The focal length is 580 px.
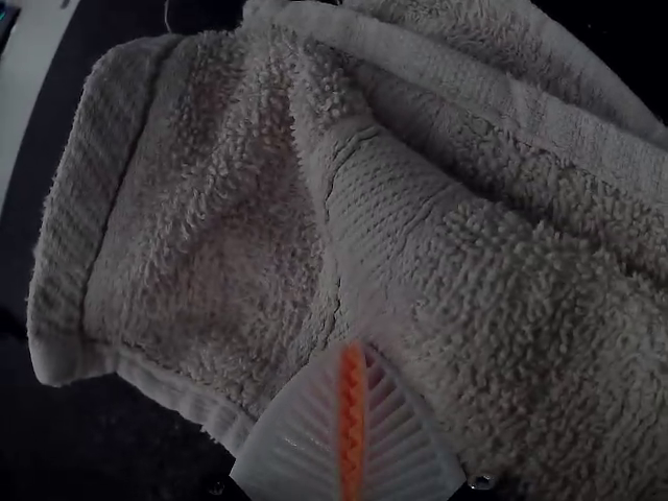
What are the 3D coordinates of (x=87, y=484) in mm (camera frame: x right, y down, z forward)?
(-125, 110, 237)

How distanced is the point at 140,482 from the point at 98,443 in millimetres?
44

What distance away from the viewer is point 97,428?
23.1 centimetres

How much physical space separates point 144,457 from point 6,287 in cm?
28.8

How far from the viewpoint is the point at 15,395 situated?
1.145 ft

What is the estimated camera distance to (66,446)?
26.1cm

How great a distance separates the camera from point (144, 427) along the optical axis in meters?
0.200

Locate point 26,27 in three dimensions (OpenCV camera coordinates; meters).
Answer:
(-0.478, -0.354, 0.673)

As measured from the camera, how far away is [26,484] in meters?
0.321

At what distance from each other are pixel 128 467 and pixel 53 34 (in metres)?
0.472

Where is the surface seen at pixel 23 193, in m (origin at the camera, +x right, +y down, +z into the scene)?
(-0.258, -0.055, 0.397)

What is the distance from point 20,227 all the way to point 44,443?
0.599ft

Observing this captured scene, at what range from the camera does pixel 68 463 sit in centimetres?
25.8

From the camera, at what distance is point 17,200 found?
0.412 metres

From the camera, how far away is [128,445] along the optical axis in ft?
0.684

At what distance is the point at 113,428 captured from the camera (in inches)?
8.64
